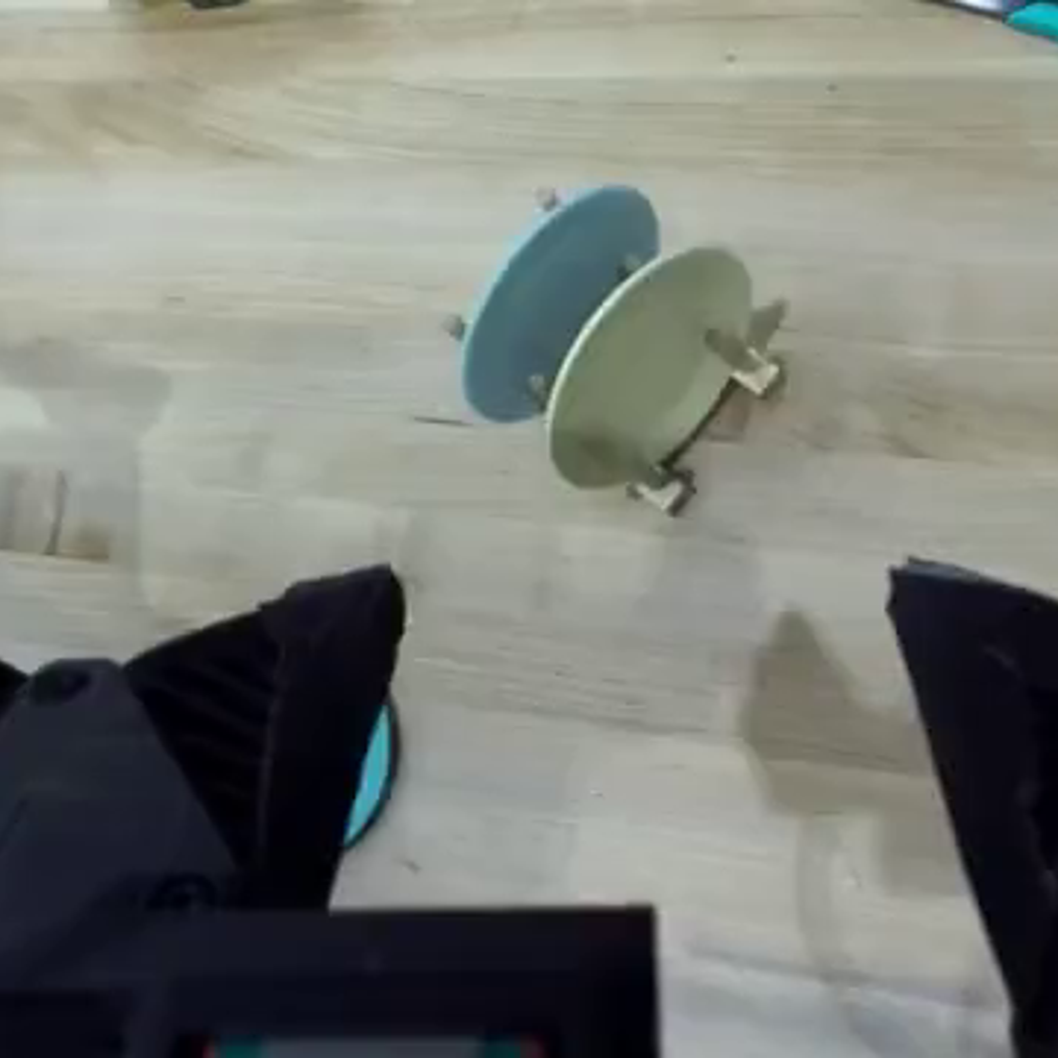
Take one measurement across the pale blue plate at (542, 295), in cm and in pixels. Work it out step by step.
True size ≈ 10.6 cm
Edge pixels: (467, 404), (626, 189)
Size in pixels = sqrt((626 - 467)^2 + (404 - 189)^2) = 267 px
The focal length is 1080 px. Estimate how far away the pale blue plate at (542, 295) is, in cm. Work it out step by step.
Depth = focal length * true size / size in pixels = 1080 * 10.6 / 267 = 42.9 cm
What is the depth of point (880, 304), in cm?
49.0
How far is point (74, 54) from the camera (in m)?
0.625
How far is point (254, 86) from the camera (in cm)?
59.2
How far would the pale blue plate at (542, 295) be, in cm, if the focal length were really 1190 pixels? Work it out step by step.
Depth = focal length * true size / size in pixels = 1190 * 10.6 / 267 = 47.2 cm
